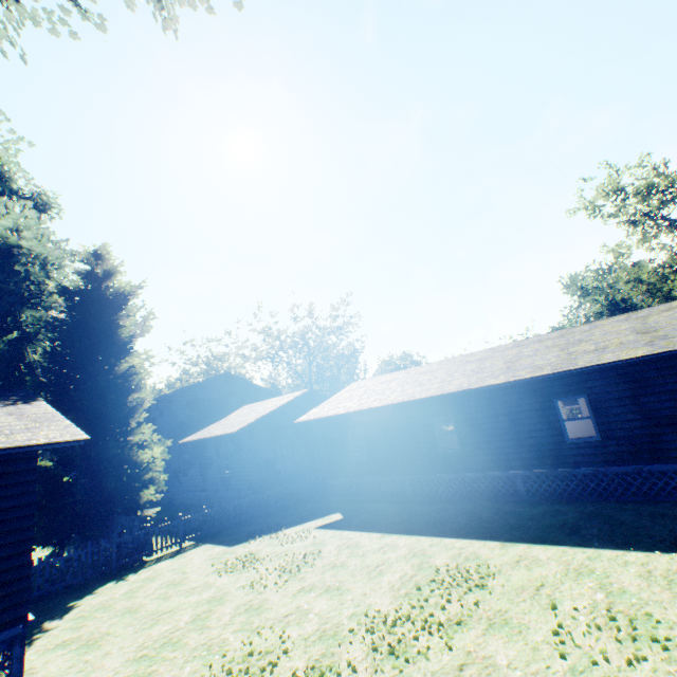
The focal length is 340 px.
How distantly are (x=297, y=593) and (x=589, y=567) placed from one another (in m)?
6.80

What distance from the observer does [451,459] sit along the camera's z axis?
1495cm

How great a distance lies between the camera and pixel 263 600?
333 inches

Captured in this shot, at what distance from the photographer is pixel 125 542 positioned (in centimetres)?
1295

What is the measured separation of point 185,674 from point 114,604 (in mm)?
5250

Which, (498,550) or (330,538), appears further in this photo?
(330,538)

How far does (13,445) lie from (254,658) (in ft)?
19.8

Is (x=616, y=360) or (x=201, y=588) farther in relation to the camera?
(x=616, y=360)

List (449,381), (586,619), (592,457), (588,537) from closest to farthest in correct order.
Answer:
(586,619)
(588,537)
(592,457)
(449,381)

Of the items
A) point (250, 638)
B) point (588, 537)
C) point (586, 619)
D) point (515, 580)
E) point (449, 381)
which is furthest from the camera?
point (449, 381)

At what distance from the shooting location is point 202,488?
22469 millimetres

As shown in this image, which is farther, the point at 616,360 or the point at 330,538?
the point at 330,538

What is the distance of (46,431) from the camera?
750cm

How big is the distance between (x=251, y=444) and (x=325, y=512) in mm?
6197

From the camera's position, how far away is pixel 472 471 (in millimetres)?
14352

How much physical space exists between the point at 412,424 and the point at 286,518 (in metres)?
7.55

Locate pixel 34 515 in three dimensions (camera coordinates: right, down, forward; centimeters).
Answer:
(-658, 384, 733)

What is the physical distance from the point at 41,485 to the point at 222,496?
9313mm

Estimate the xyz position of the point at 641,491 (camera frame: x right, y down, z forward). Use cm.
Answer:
(993, 501, 1109)

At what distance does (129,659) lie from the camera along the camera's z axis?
6871 mm

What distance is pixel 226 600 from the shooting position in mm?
8781

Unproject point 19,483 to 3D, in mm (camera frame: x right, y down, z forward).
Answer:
(-6868, 3132, 7289)

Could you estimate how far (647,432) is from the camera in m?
11.1
